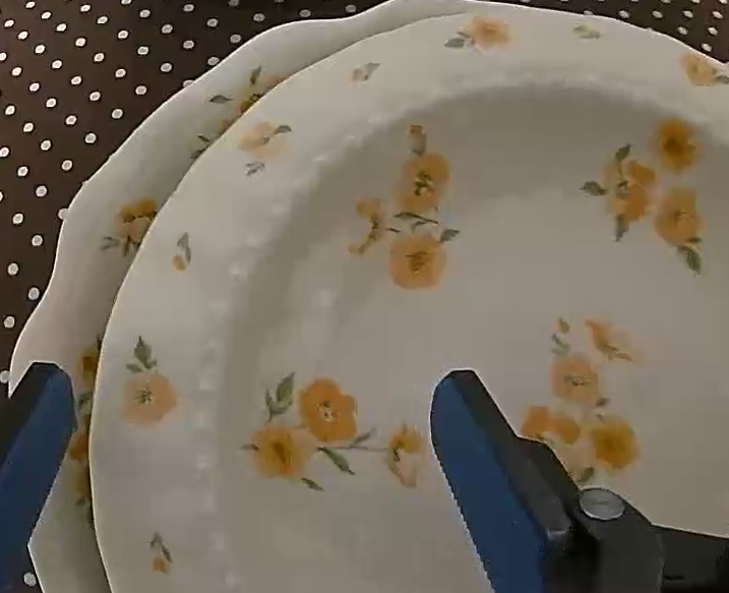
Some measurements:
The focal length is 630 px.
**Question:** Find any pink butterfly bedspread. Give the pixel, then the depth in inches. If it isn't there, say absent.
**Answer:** absent

**Question:** distance camera the yellow-flowered plate at pixel (x=497, y=314)
Measure in inches. If it isn't there, say absent.
**Answer:** 6.1

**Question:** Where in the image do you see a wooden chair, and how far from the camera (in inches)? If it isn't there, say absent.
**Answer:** absent

**Question:** Which of these two is further from the camera: the surface at (x=672, y=511), the surface at (x=15, y=179)?
**Answer:** surface at (x=15, y=179)

